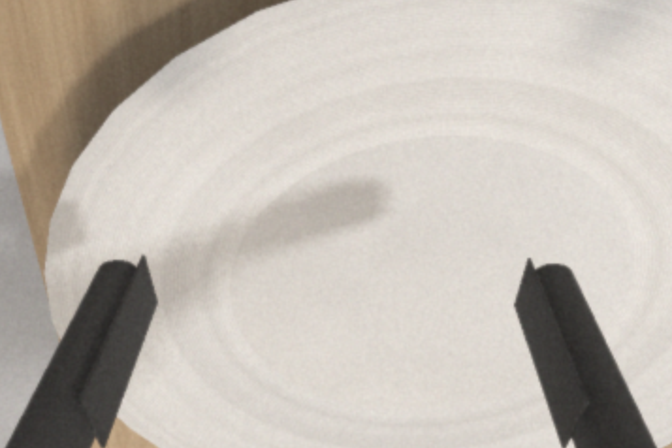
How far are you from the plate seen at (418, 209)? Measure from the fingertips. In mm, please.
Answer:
58 millimetres
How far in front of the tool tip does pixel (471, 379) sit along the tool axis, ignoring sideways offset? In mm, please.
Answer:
48 millimetres
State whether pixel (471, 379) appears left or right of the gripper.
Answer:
Right
